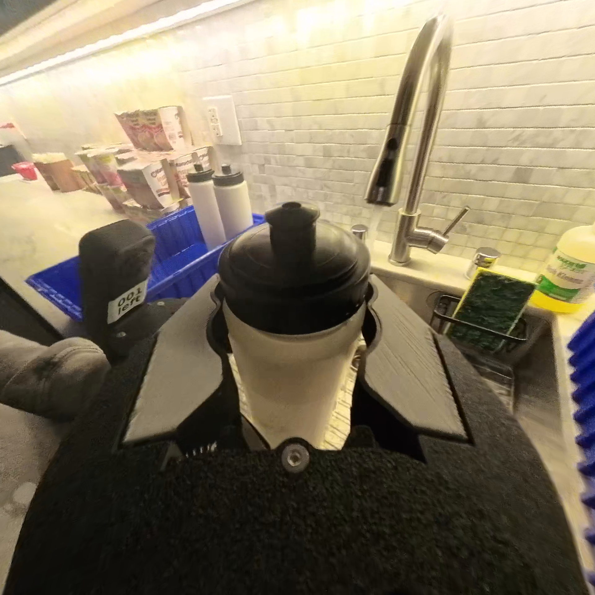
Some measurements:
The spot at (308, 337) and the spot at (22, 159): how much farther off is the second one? Just about 70.6 inches.
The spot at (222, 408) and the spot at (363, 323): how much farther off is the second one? Just about 1.5 inches.
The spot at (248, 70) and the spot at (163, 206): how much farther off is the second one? Just about 3.8 inches.
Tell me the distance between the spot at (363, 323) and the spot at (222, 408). I'd say 2.6 inches.
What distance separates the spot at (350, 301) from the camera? Close to 3.7 inches.
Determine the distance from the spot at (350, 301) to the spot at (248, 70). Best guess: 30.1 inches.
